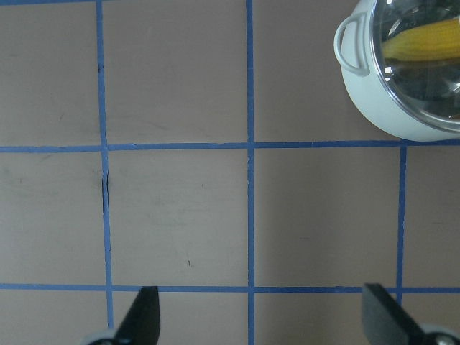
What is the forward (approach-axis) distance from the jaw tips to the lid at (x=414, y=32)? 29.0cm.
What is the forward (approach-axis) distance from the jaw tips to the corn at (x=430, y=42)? 28.5cm.
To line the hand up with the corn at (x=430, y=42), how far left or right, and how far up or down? I'd say 24.2cm right and 19.7cm up.
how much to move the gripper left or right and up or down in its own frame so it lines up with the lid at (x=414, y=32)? It's 22.3cm right and 21.0cm up.
